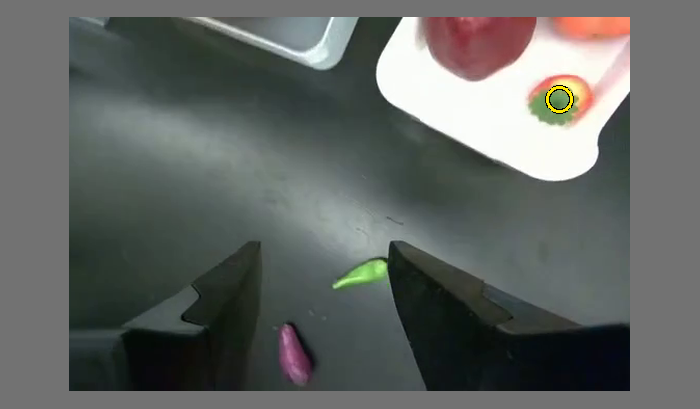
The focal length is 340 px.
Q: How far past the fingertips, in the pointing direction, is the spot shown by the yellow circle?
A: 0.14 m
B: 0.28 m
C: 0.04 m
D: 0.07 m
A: A
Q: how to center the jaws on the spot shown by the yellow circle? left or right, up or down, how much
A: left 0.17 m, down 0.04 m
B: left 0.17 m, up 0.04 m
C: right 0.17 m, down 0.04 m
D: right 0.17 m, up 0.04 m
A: D
